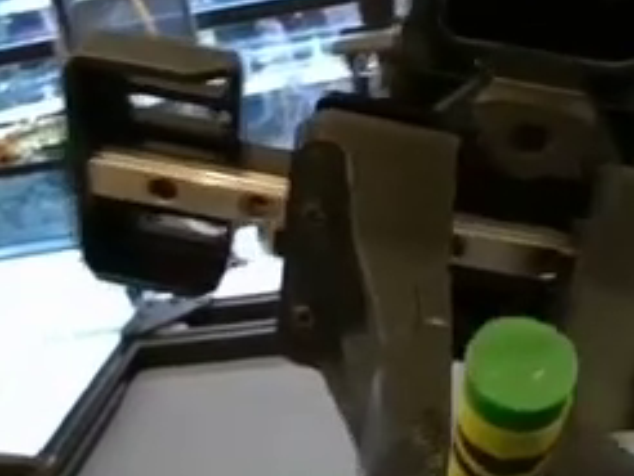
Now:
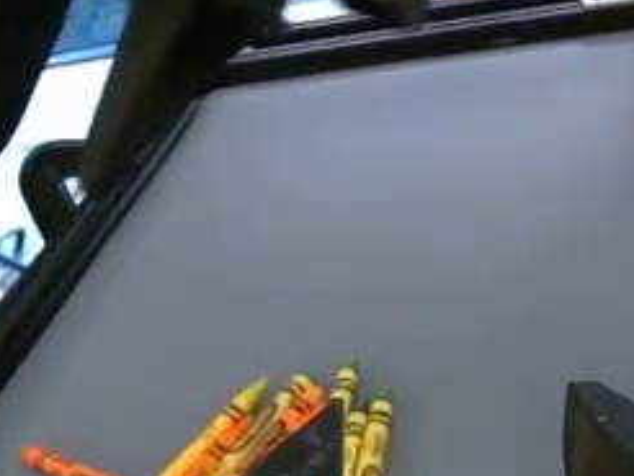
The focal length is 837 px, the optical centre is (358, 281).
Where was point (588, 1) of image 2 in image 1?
hidden
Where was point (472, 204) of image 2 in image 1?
out of view
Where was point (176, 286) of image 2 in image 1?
out of view
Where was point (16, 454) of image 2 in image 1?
out of view
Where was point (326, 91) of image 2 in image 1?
[262, 383]
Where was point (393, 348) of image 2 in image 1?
out of view
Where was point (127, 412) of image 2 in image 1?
out of view
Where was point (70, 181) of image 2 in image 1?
out of view
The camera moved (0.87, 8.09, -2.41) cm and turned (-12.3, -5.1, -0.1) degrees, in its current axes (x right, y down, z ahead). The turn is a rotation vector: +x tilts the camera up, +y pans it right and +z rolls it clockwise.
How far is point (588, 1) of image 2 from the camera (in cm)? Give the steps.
In image 1: hidden, so can't triangulate
Depth by eye: about 56.8 cm
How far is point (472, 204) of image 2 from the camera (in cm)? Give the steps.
In image 1: out of view, so can't triangulate
Depth by eye: about 42.7 cm
